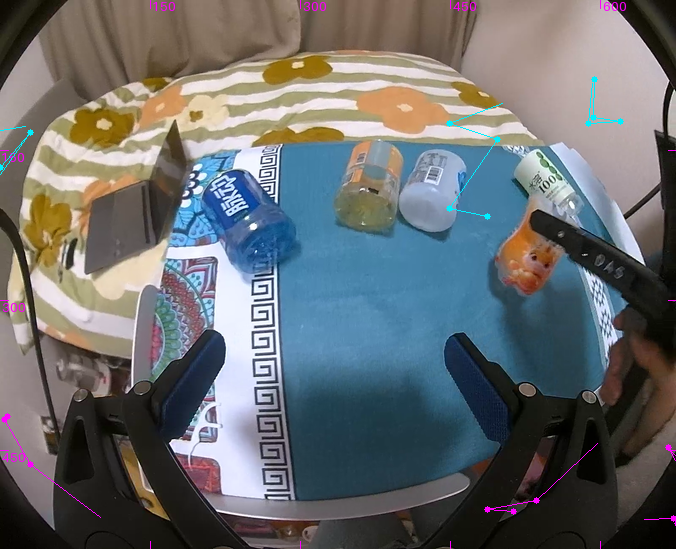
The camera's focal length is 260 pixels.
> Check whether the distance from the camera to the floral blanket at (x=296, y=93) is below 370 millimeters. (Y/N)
N.
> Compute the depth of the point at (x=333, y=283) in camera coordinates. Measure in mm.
234 millimeters.
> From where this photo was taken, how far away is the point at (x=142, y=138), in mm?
632 millimeters.
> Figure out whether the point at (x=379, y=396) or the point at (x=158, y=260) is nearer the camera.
The point at (x=379, y=396).
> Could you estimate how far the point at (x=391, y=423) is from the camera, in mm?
177 millimeters.
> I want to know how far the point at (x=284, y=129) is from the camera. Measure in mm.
624 millimeters.
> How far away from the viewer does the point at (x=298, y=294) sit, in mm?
228 millimeters.
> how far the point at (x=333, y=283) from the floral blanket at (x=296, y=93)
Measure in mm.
729 millimeters.
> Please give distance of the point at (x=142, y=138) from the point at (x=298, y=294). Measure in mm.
867 millimeters.
